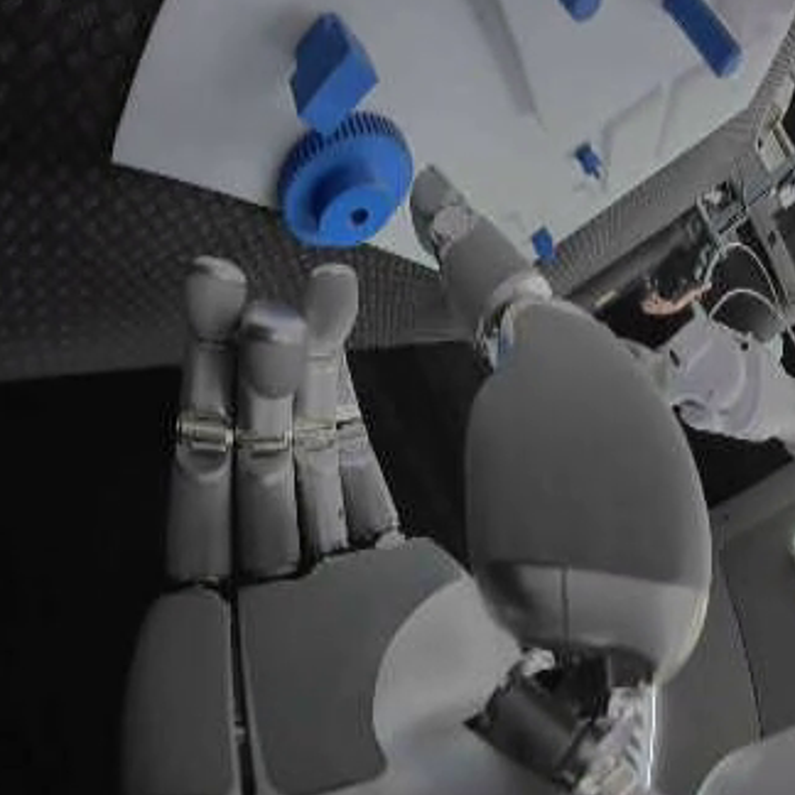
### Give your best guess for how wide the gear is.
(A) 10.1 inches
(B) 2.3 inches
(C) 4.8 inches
(B) 2.3 inches

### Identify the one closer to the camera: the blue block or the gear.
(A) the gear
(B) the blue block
(B) the blue block

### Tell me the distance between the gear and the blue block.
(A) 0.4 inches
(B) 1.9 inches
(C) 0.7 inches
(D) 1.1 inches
(B) 1.9 inches

